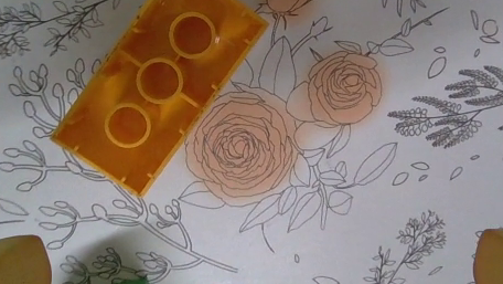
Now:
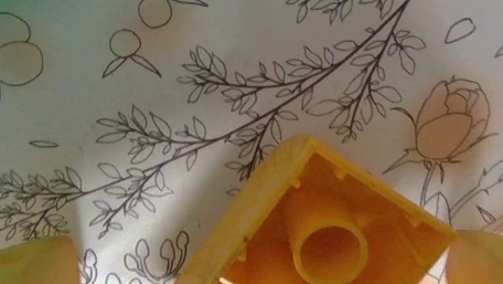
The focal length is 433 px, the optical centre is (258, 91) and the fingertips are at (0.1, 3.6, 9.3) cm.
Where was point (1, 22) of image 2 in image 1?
out of view
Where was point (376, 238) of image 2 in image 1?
[224, 32]
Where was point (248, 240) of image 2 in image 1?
[139, 17]
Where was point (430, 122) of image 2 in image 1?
out of view
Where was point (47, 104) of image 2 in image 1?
out of view
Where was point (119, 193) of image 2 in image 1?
[66, 23]
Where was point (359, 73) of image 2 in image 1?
out of view
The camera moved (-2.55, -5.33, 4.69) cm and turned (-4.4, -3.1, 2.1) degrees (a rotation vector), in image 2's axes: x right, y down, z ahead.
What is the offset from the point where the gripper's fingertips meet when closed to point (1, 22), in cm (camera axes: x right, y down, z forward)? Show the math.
In image 1: out of view, so can't triangulate
Depth by eye ≈ 8.6 cm
Right of the camera = (x - centre x) * depth / focal length = (1 - 258) * 8.6 / 433 = -5.1 cm
Down from the camera = (y - centre y) * depth / focal length = (22 - 91) * 8.6 / 433 = -1.4 cm
From the fingertips = (right, down, depth) - fingertips = (-5.1, -1.4, 8.6) - (0.1, 3.6, 9.3) = (-5.2, -5.0, -0.7) cm
Would closing now pinch that exact spot? no
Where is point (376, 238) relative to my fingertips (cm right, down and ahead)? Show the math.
In image 1: (224, 32)
Lens distortion: small
With the camera's turn undone = (224, 32) rotated by (4.4, 3.1, -2.1) degrees = (244, -1)
Parallax in y = -1 - 238 = -239 px
Pixels from centre = -1 - 91 = -92 px
Depth = (focal length * move down - pixels from centre * move ahead) / parallax = (433 * (-5.33) - (-92) * 4.69) / (-239) = (-2307.89 - (-431.48)) / (-239) = -1876.41 / (-239) = 7.9 cm
Right of the camera = (x - centre x) * depth / focal length = (376 - 258) * 7.9 / 433 = 2.2 cm
Down from the camera = (y - centre y) * depth / focal length = (238 - 91) * 7.9 / 433 = 2.7 cm
From the fingertips = (right, down, depth) - fingertips = (2.2, 2.7, 7.9) - (0.1, 3.6, 9.3) = (2.1, -0.9, -1.4) cm
Would closing now pinch that exact spot? maybe
